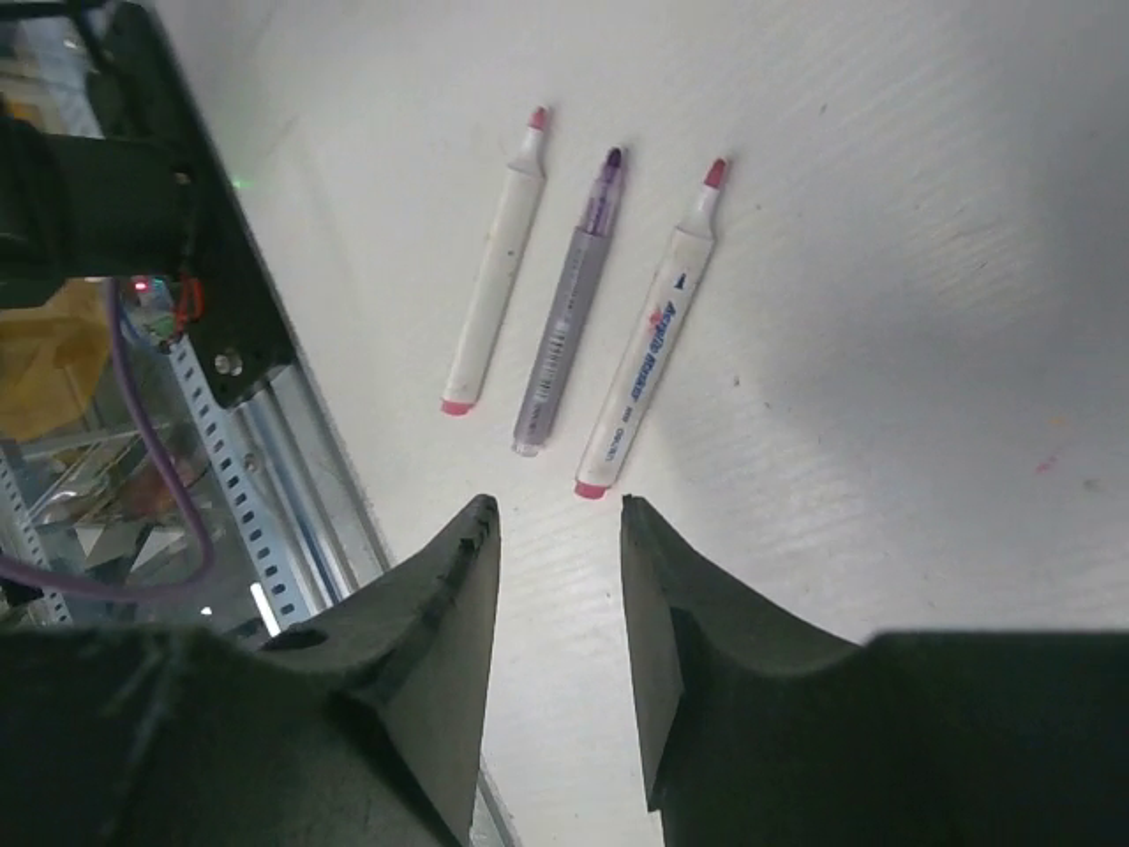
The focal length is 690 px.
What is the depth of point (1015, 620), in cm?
17.4
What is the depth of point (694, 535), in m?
0.22
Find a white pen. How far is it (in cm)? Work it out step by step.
Location: (680, 272)
Edges: (588, 498), (724, 162)
Size in pixels = sqrt((724 - 588)^2 + (498 - 162)^2) = 362 px
True size ≈ 11.2 cm
Depth = focal length * true size / size in pixels = 690 * 11.2 / 362 = 21.3 cm
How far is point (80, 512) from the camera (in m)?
0.55
